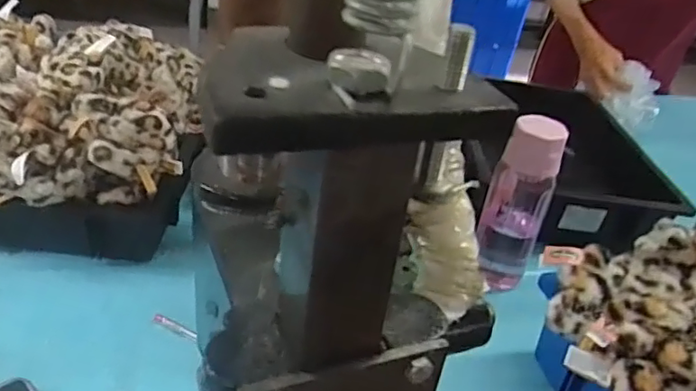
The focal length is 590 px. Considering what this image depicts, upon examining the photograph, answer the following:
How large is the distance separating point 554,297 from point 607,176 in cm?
56.6

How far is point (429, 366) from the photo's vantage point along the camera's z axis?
21.6cm

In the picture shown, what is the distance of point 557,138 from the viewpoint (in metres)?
0.69

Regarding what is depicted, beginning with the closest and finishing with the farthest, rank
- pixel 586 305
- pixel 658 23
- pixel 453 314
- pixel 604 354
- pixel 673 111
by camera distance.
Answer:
1. pixel 453 314
2. pixel 604 354
3. pixel 586 305
4. pixel 658 23
5. pixel 673 111

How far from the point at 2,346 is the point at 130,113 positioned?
0.30 meters

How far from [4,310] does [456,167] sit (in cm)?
59.7

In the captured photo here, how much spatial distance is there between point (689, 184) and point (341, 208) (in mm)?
1616

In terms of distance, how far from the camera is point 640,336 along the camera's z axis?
1.763 ft

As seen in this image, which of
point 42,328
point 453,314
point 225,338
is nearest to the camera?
point 225,338

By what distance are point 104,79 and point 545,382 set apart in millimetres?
665

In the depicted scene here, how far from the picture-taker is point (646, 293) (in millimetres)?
563

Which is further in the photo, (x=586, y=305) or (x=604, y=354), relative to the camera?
(x=586, y=305)

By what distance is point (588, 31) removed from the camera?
1.38 metres

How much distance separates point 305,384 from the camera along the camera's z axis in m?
0.20

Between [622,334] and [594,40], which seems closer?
[622,334]

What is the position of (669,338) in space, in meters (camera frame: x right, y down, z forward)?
(0.296, 0.131, 0.541)

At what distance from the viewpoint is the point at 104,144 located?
669 millimetres

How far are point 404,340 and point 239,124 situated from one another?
0.12m

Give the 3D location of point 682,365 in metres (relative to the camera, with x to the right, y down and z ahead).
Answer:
(0.299, 0.152, 0.526)

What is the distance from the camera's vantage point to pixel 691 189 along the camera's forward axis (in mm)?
1505

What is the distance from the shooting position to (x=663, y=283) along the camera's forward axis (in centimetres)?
57.4

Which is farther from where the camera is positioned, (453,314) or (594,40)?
(594,40)

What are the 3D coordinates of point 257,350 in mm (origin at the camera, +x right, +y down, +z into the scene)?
(-32, 55, 206)
